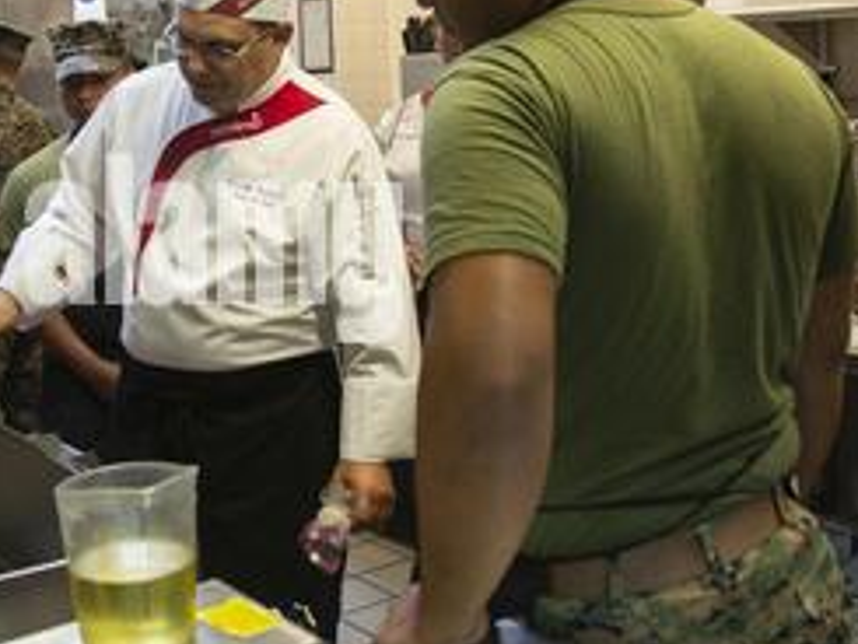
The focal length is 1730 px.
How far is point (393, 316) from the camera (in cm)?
249.0
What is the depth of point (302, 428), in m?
2.62
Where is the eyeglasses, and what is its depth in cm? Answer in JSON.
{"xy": [208, 47], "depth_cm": 260.9}
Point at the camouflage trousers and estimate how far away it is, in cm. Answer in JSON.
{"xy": [740, 628], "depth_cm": 180.9}
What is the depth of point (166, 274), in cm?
260.9
